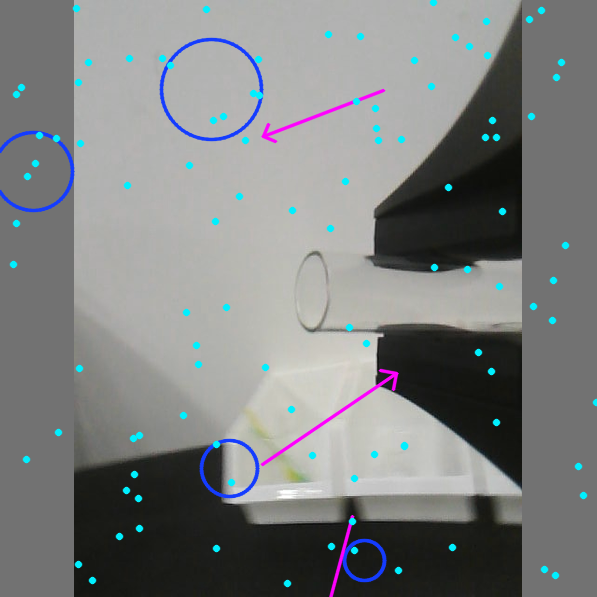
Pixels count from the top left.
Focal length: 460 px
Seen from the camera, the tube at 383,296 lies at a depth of eleven centimetres.
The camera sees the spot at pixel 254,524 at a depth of fifty-six centimetres.
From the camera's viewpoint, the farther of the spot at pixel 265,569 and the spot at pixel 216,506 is the spot at pixel 216,506.
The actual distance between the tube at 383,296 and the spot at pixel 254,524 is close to fifty-three centimetres.
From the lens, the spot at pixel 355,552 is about forty-seven centimetres away.
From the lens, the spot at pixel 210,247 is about sixty-seven centimetres away.
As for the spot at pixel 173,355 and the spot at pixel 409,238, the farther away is the spot at pixel 173,355.
